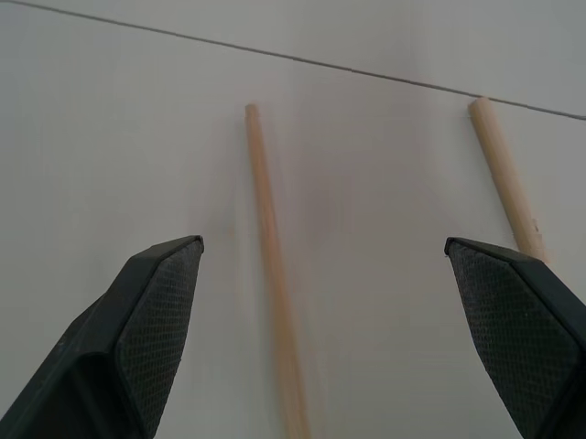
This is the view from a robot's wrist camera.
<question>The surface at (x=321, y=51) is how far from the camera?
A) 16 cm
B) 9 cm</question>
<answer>A</answer>
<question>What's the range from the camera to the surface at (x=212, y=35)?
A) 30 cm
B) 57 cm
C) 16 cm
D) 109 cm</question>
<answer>C</answer>
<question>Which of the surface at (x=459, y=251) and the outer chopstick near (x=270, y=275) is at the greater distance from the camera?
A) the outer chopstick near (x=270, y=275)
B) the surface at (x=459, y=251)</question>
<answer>A</answer>
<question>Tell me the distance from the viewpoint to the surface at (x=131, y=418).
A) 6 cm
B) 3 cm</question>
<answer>A</answer>
